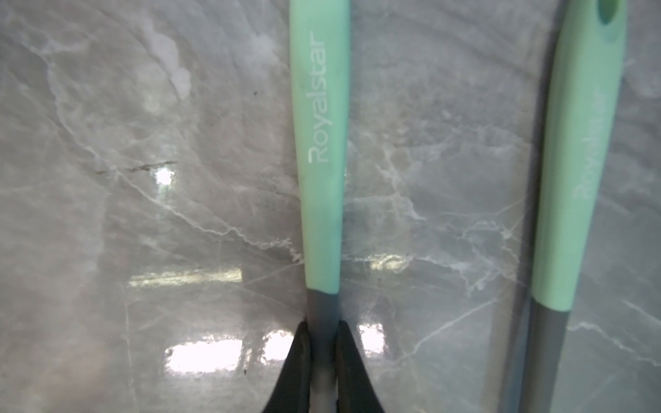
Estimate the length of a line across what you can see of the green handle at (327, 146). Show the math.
Actual size: about 1.6 cm
Endpoints: (296, 146), (345, 146)
Size in pixels = 345 - 296 = 49 px
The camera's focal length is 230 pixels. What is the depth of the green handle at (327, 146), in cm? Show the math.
Distance = focal length * actual size / size in pixels = 230 * 1.6 / 49 = 7.5 cm
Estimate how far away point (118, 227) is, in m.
0.085
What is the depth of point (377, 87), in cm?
8.3
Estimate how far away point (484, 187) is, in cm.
9.2
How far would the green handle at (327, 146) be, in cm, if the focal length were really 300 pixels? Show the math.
Distance = focal length * actual size / size in pixels = 300 * 1.6 / 49 = 9.8 cm
